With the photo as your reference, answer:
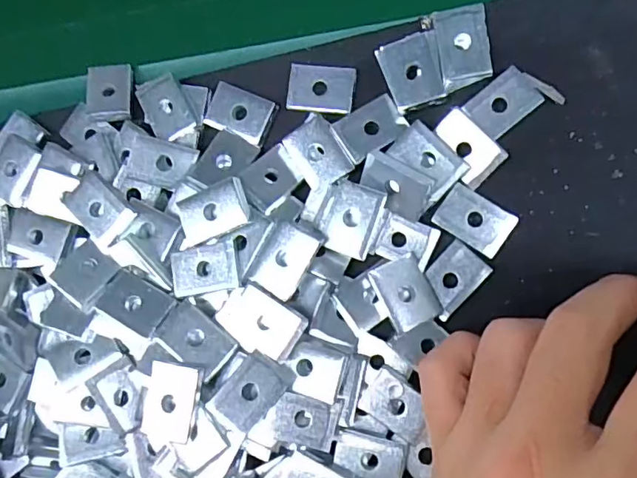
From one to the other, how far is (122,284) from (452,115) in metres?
0.15

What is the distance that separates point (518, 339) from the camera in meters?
0.17

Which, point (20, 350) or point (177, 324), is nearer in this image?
point (177, 324)

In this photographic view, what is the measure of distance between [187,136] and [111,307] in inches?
3.13

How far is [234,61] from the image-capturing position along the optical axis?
0.24 metres

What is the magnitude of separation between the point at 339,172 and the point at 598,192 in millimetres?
102

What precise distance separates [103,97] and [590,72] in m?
0.21

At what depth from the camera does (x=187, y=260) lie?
0.696 feet

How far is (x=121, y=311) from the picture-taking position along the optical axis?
211mm

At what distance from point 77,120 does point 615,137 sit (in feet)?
0.76

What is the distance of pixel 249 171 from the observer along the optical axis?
217 mm

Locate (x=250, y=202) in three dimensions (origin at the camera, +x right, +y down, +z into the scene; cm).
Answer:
(-2.7, -1.5, 21.2)

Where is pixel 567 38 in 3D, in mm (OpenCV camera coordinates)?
(99, -80, 211)

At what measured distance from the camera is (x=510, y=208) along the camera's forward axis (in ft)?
0.70

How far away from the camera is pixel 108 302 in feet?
0.70

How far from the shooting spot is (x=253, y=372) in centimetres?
19.9

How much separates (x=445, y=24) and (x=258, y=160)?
0.09 metres

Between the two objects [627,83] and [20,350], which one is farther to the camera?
[20,350]

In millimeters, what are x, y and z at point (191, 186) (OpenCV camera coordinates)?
(-53, -22, 222)

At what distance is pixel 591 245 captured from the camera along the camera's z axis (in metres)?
0.21
